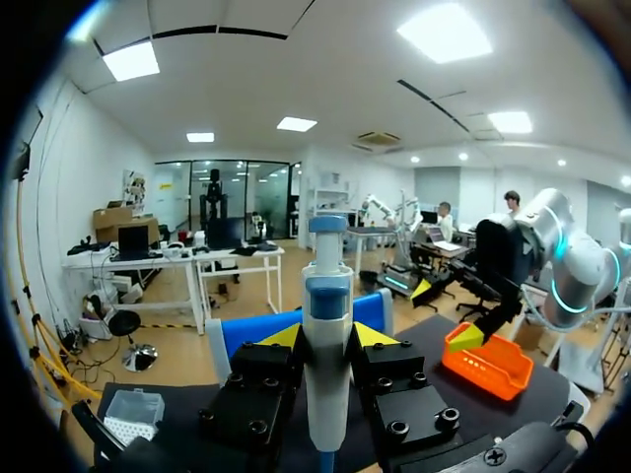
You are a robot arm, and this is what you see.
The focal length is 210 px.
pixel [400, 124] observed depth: 2945 mm
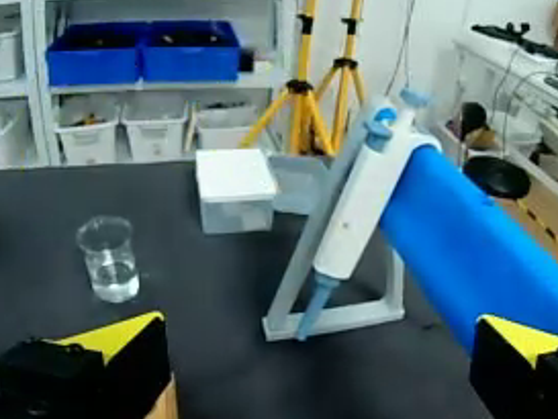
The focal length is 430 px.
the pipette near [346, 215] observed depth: 292 mm
